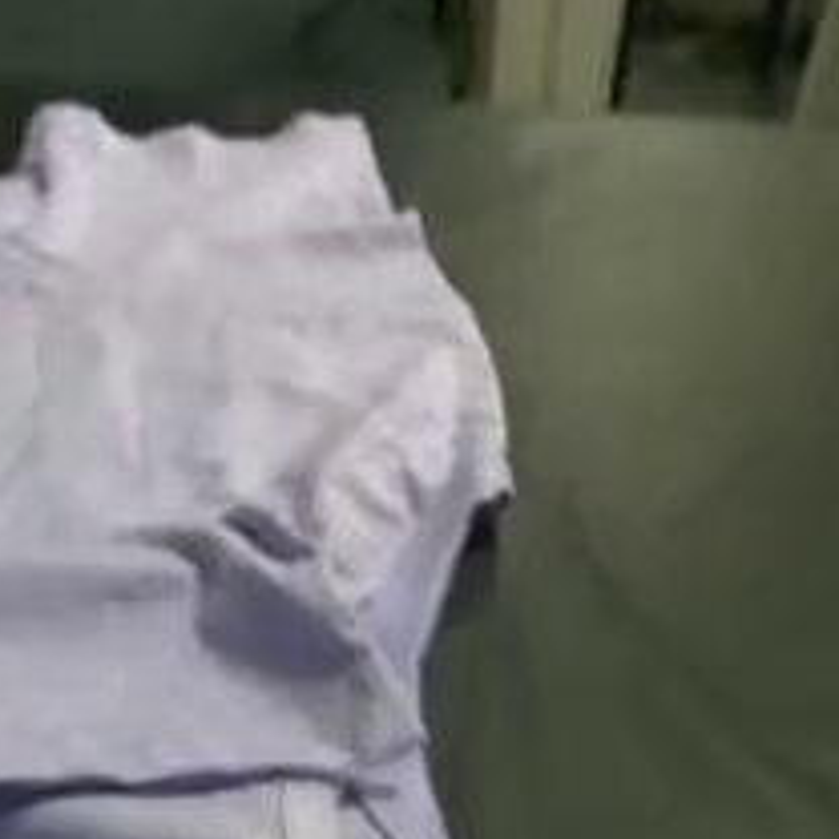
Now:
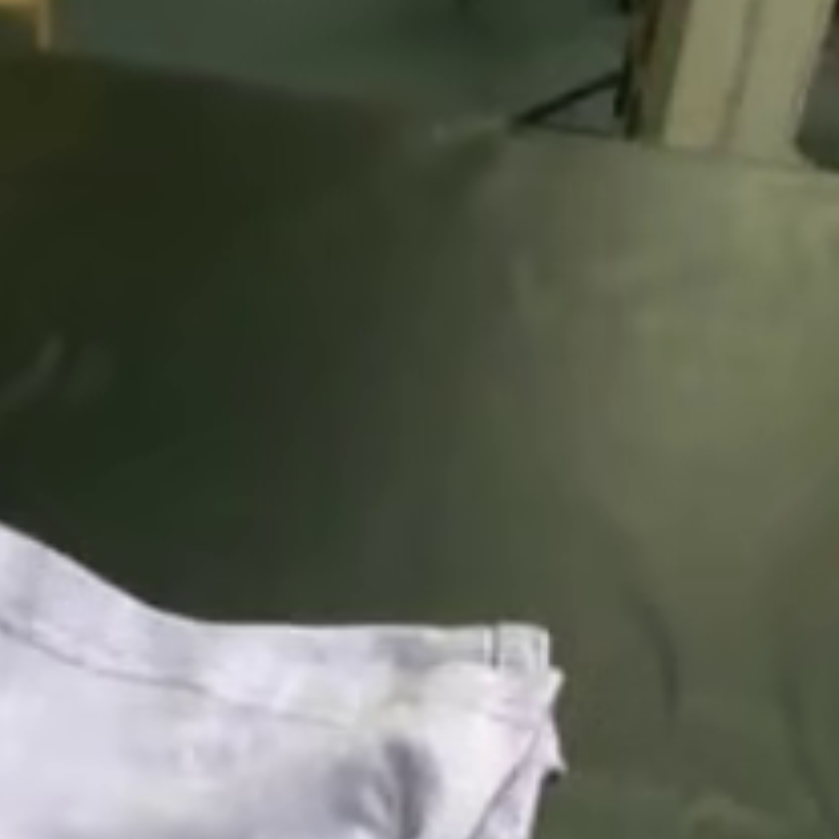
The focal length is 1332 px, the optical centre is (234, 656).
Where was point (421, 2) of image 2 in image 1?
[262, 51]
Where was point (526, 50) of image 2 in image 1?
[366, 88]
